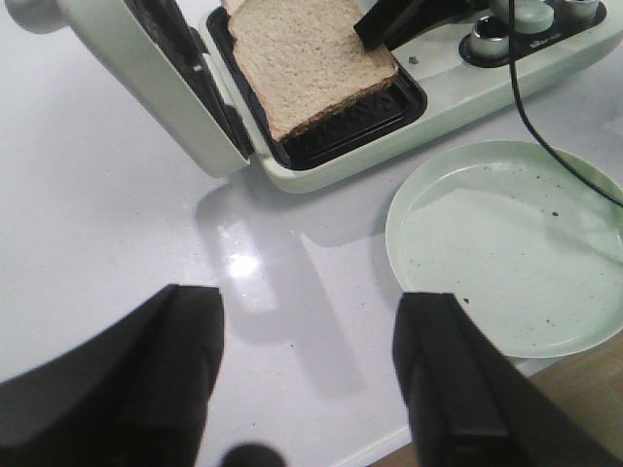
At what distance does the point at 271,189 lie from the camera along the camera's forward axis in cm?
44.7

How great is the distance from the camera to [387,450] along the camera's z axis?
316 mm

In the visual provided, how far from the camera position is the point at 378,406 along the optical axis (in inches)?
13.02

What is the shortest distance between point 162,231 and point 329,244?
0.158 meters

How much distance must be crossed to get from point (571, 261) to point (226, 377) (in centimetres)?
27.1

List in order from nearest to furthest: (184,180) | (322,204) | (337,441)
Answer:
(337,441) < (322,204) < (184,180)

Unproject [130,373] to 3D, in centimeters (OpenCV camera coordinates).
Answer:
(-3.0, 2.7, 8.0)

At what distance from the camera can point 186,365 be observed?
3.37 inches

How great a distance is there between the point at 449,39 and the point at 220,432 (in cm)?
37.1

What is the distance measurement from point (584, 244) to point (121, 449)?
1.214 feet

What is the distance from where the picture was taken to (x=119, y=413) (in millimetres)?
74

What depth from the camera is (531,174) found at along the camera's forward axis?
40.1 cm

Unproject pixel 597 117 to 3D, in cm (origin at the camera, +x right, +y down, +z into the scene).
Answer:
(25.2, -8.4, 42.6)

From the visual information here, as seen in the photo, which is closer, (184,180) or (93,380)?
(93,380)

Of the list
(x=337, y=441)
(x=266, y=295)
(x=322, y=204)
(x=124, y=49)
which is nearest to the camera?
(x=124, y=49)

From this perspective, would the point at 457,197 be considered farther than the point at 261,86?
Yes

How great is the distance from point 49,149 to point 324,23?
0.343 meters

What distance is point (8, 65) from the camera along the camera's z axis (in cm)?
62.8

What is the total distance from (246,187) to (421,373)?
37.6 centimetres

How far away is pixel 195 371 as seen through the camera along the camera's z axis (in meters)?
0.085

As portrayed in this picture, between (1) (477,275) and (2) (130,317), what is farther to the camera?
(1) (477,275)

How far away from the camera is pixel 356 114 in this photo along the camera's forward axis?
1.329ft

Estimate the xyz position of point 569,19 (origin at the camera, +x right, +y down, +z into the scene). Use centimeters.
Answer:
(22.0, -16.4, 41.0)
